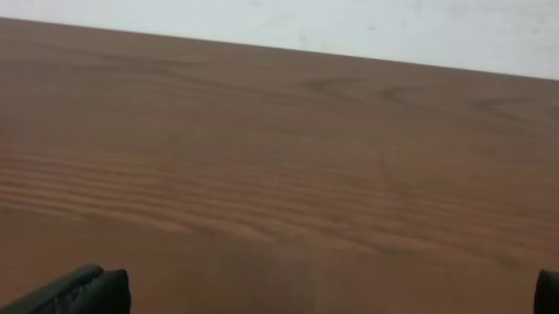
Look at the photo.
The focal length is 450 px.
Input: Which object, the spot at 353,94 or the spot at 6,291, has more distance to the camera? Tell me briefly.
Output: The spot at 353,94.
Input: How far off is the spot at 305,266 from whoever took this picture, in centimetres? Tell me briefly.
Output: Maybe 30.8 centimetres.
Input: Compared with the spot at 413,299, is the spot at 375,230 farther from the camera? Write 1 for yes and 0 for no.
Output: 1
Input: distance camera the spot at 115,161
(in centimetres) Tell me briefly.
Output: Depth: 39.7 centimetres.
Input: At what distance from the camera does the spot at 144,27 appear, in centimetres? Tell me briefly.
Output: Estimated at 62.9 centimetres.
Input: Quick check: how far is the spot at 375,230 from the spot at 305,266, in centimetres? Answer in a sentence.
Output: My estimate is 6.4 centimetres.
